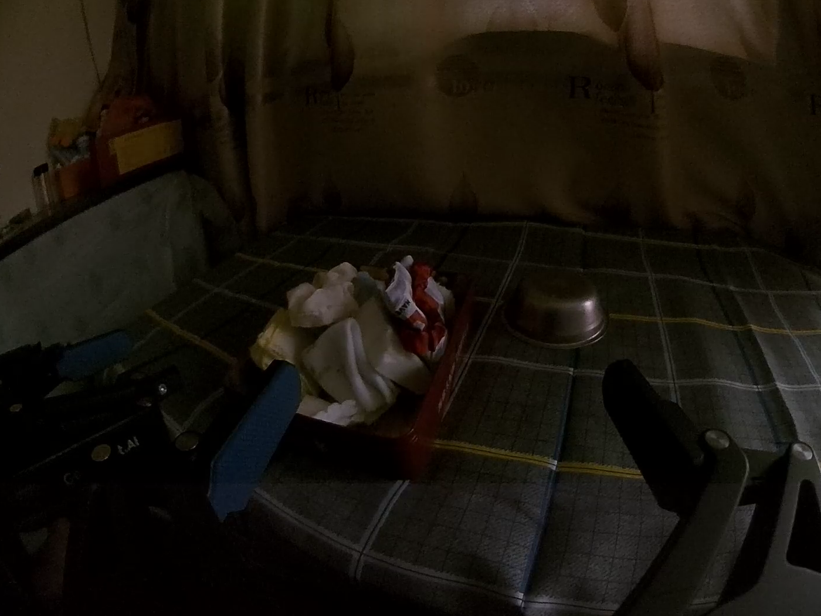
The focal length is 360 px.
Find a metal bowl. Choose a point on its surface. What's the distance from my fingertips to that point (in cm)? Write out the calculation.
Where the fingertips would meet: pixel (463, 355), depth ≈ 12.9 cm
Metal bowl: pixel (559, 317), depth ≈ 37.6 cm
Forward = object depth - fingertip depth = 37.6 - 12.9 = 24.7 cm
Right of the fingertips ≈ 10.5 cm
Down from the fingertips ≈ 2.9 cm
Total distance = sqrt(forward^2 + right^2 + down^2) = sqrt(24.7^2 + 10.5^2 + 2.9^2) = 27.0 cm
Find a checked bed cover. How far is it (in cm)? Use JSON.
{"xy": [718, 376], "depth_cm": 29.2}
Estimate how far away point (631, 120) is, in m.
0.515
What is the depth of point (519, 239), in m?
0.610
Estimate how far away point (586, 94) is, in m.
0.544
